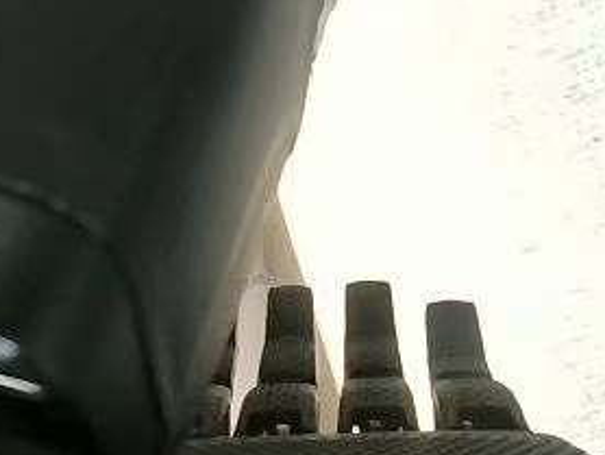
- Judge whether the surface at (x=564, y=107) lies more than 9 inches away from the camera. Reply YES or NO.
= YES.
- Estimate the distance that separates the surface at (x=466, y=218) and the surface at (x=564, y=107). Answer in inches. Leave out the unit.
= 4.6
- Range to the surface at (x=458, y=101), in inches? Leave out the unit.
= 22.4
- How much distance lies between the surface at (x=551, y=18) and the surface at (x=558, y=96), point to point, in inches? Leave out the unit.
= 2.4
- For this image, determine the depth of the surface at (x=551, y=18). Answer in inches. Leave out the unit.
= 21.2
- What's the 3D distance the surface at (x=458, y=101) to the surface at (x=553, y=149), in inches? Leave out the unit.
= 3.5
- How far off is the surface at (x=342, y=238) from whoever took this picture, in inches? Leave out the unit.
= 24.1
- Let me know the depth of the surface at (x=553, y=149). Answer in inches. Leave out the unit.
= 22.0
